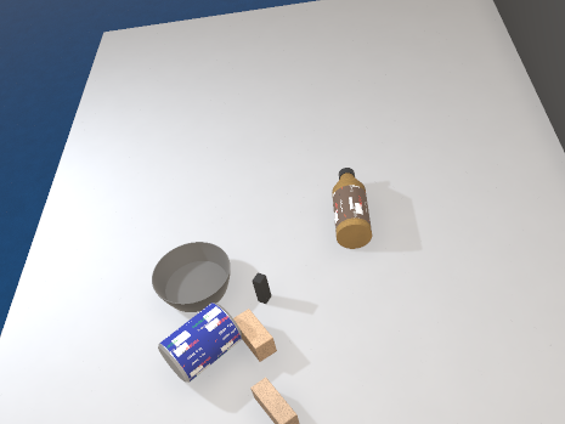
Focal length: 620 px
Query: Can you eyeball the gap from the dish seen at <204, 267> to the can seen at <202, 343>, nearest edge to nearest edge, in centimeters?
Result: 2.2cm
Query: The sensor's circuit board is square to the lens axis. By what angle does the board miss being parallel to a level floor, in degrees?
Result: 46°
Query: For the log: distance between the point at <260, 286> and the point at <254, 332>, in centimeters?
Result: 8.2cm
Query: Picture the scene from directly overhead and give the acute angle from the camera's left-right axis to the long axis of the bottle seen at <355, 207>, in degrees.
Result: 89°
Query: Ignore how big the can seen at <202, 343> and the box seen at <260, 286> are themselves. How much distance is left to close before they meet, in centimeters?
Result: 6.9cm
